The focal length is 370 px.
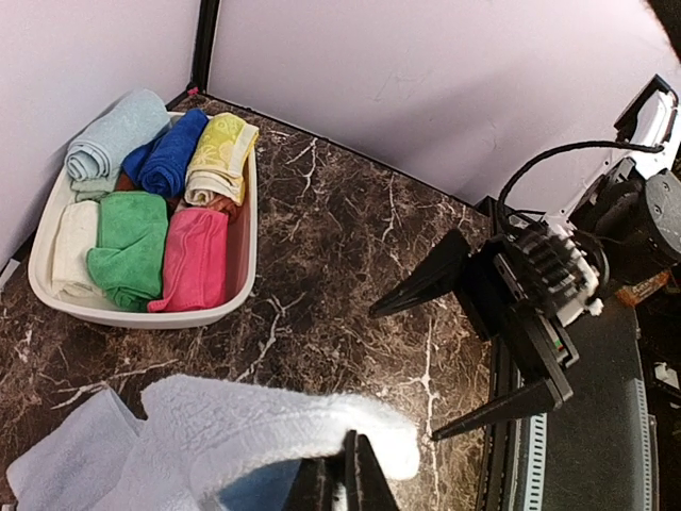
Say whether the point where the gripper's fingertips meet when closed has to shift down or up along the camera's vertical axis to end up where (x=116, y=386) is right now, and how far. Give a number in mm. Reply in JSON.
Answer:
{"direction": "down", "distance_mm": 95}

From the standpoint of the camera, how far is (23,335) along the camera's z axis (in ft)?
1.097

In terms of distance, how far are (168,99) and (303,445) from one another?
788 millimetres

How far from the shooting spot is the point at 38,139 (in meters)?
0.368

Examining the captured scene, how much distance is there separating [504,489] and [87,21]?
0.867 meters

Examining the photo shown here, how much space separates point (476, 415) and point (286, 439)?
0.153m

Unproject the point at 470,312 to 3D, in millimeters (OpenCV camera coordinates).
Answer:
(104, 42, 257)

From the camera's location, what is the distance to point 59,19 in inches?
11.77

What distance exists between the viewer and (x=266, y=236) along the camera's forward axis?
538 mm

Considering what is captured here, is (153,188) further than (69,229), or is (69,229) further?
(153,188)

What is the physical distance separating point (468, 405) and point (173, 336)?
409 millimetres

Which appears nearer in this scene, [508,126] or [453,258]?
[453,258]

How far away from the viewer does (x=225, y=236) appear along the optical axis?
0.455m

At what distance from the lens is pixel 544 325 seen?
0.197m

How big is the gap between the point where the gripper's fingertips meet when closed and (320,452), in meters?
0.018

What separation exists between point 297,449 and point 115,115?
1.671 feet

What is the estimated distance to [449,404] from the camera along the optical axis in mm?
462

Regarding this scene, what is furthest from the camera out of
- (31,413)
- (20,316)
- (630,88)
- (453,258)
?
(630,88)

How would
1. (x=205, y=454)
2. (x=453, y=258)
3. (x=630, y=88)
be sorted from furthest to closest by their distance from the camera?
(x=630, y=88)
(x=453, y=258)
(x=205, y=454)

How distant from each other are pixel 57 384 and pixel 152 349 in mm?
130

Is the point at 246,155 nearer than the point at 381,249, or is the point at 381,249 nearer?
the point at 246,155

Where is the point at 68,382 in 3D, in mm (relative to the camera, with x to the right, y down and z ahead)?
(-304, 146, 329)

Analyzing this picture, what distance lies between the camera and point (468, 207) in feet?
2.440

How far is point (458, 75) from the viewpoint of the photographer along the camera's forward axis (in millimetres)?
618

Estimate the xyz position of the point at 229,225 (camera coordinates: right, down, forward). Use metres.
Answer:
(-0.142, -0.044, 0.492)

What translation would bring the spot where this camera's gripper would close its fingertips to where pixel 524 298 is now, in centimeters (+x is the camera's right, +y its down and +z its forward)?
(12.0, -2.7, 11.7)

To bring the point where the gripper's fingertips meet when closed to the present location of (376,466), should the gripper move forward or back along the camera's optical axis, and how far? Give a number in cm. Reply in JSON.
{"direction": "back", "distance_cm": 2.1}
